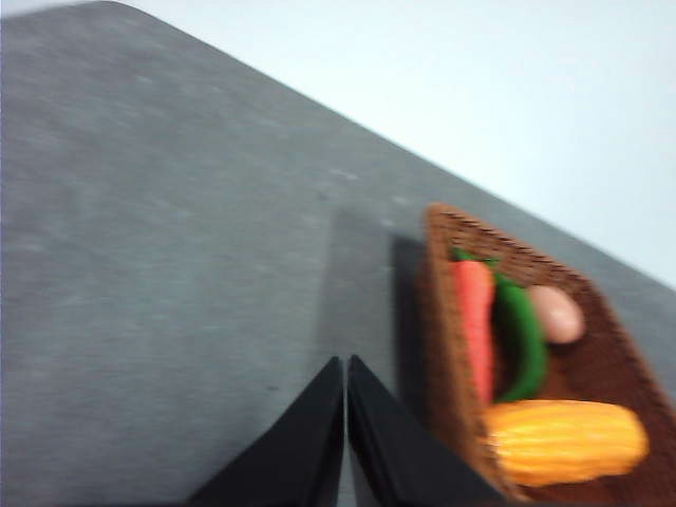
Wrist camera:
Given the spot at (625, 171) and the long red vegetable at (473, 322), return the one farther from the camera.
spot at (625, 171)
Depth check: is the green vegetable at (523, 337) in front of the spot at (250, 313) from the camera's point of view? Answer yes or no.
No
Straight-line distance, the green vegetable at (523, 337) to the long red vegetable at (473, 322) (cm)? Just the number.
5.9
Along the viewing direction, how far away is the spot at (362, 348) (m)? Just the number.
0.336
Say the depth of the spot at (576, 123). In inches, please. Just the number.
28.9
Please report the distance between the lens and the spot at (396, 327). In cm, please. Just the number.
37.4
